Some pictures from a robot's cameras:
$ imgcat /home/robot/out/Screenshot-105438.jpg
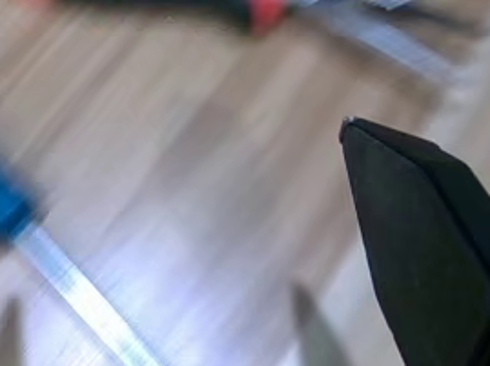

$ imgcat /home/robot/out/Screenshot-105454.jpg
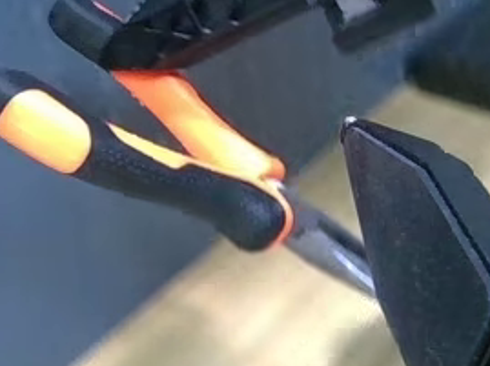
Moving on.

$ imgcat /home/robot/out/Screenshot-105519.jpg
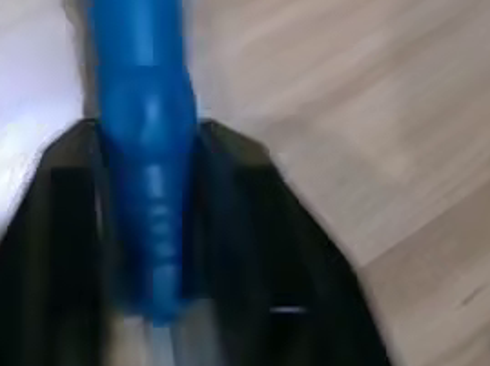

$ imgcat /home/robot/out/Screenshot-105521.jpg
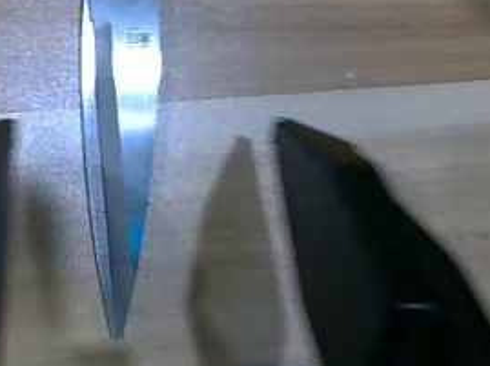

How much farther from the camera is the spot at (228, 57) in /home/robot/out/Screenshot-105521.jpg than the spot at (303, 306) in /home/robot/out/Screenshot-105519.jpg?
4.9 centimetres
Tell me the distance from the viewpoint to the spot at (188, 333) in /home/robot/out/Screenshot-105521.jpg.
13.6 centimetres
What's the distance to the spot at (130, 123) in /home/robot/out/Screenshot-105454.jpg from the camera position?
32.7 centimetres
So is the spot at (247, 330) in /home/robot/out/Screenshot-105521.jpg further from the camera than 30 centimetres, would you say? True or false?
false
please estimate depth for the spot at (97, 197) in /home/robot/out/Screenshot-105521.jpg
12.5 centimetres
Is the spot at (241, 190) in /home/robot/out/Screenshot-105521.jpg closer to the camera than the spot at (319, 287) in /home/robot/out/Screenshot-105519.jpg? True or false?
false
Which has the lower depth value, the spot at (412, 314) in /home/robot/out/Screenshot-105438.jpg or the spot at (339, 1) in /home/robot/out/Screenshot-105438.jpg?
the spot at (412, 314) in /home/robot/out/Screenshot-105438.jpg
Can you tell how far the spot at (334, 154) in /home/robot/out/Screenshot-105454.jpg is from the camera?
48.0 centimetres
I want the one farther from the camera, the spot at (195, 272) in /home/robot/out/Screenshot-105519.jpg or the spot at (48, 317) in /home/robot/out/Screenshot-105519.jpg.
the spot at (195, 272) in /home/robot/out/Screenshot-105519.jpg
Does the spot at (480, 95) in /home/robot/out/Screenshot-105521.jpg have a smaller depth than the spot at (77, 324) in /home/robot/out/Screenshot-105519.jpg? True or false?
false
